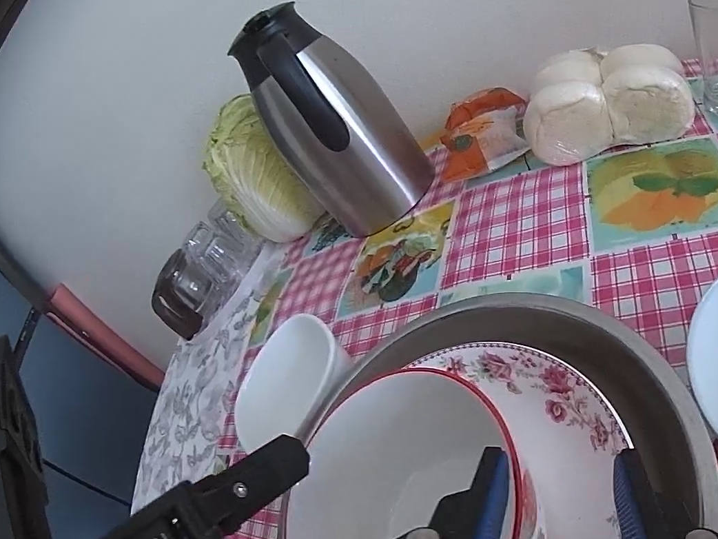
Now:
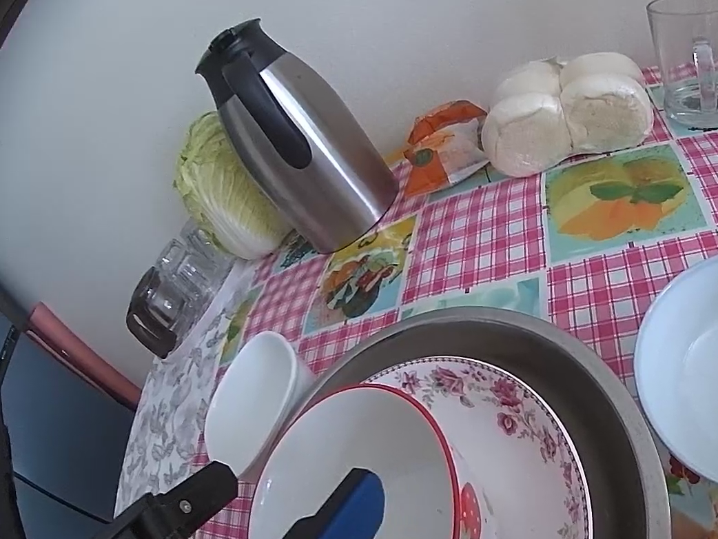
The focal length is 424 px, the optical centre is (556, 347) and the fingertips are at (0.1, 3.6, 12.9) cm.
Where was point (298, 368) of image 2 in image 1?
[336, 351]
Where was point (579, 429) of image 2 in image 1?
[631, 417]
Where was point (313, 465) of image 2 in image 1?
[356, 448]
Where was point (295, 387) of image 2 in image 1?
[333, 370]
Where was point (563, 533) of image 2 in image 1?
[612, 521]
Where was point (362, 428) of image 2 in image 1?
[411, 411]
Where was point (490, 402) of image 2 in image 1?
[538, 389]
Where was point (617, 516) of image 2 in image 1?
[668, 505]
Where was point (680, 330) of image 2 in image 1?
out of view
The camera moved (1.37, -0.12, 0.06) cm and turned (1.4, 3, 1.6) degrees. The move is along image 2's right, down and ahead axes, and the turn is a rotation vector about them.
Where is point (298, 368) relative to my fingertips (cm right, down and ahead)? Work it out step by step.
In image 1: (336, 351)
Lens distortion: too large to triangulate
Depth by eye ≈ 24.2 cm
Right of the camera ≈ -17.0 cm
Down from the camera ≈ 1.4 cm
Offset = (right, down, depth) − fingertips = (-17.0, 1.4, 24.2) − (0.1, 3.6, 12.9) = (-17.1, -2.2, 11.3) cm
Between the fingers? no
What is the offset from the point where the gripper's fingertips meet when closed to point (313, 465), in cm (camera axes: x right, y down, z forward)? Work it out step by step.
In image 1: (356, 448)
Lens distortion: too large to triangulate
Depth by eye ≈ 16.8 cm
Right of the camera ≈ -11.3 cm
Down from the camera ≈ 5.5 cm
Offset = (right, down, depth) − fingertips = (-11.3, 5.5, 16.8) − (0.1, 3.6, 12.9) = (-11.4, 1.9, 3.9) cm
Between the fingers? no
